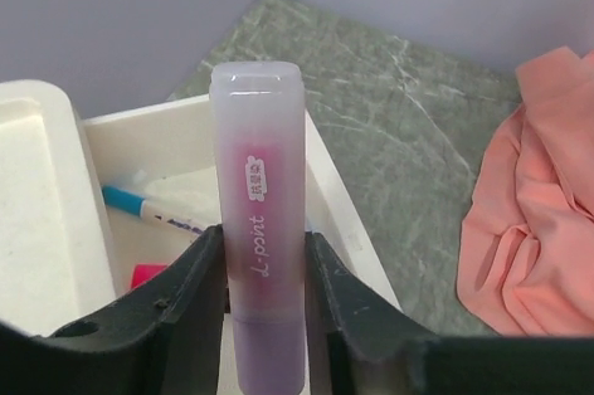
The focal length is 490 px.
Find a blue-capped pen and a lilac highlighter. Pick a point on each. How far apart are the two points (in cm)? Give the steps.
Blue-capped pen: pixel (145, 205), depth ≈ 32.2 cm
Lilac highlighter: pixel (258, 186), depth ≈ 12.8 cm
Difference in the image plane ≈ 8.7 cm
Depth difference = 32.2 - 12.8 = 19.4 cm
Straight-line distance = √(difference in the image plane² + depth difference²) = √(8.7² + 19.4²) = 21.3 cm
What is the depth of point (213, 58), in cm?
63.8
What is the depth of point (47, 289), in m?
0.215
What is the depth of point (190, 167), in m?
0.344
